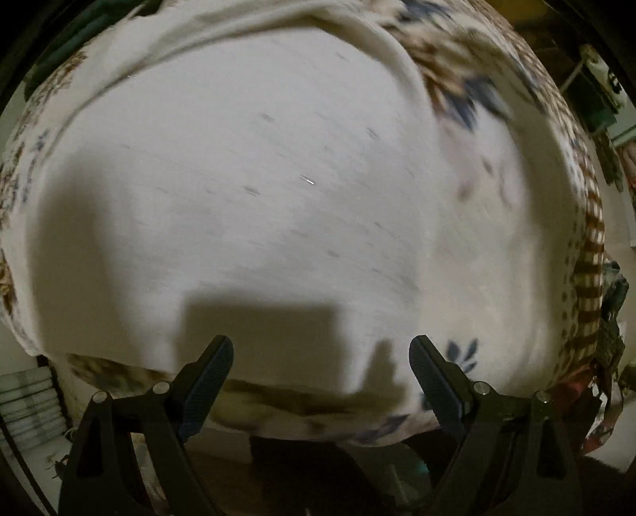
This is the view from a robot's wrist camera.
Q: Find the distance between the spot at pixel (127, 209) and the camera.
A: The spot at pixel (127, 209) lies at roughly 101 millimeters from the camera.
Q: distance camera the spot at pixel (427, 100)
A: The spot at pixel (427, 100) sits 106 millimeters from the camera.
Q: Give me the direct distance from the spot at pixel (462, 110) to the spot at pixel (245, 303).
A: The real-world distance between the spot at pixel (462, 110) and the spot at pixel (245, 303) is approximately 170 millimeters.
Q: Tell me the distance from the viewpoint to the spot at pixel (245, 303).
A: The spot at pixel (245, 303) is at a depth of 111 millimeters.
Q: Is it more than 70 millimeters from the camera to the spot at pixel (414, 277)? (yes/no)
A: Yes
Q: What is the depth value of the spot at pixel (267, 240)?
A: Looking through the camera, the spot at pixel (267, 240) is about 107 millimeters away.
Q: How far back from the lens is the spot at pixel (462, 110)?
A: The depth of the spot at pixel (462, 110) is 107 millimeters.
